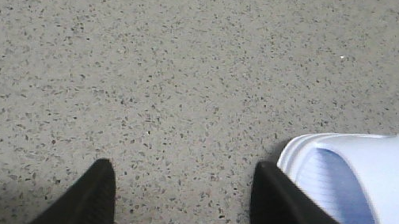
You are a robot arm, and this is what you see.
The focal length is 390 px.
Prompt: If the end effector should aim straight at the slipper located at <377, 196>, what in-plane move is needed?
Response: 0.104 m right, then 0.062 m down

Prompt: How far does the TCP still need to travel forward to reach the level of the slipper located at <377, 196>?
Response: 0.077 m

